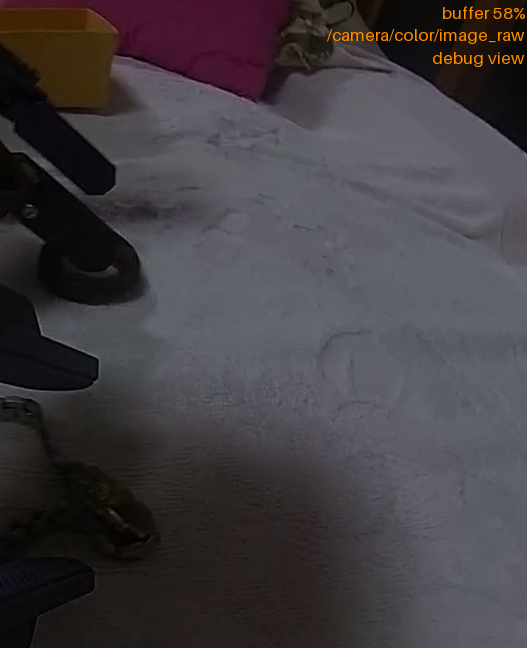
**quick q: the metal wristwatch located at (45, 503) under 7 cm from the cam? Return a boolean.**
False

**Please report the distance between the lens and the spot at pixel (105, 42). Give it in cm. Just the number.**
36.4

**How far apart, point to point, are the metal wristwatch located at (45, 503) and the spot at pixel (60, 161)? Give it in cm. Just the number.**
16.0

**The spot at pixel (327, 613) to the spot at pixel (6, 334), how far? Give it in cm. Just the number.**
10.9

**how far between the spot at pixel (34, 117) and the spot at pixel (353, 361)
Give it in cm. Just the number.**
17.1

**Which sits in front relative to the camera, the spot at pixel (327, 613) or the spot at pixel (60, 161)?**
spot at pixel (327, 613)

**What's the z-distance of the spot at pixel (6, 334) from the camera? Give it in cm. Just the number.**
8.8

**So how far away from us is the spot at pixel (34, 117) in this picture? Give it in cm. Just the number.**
21.9

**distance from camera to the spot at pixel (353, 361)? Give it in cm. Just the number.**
23.1

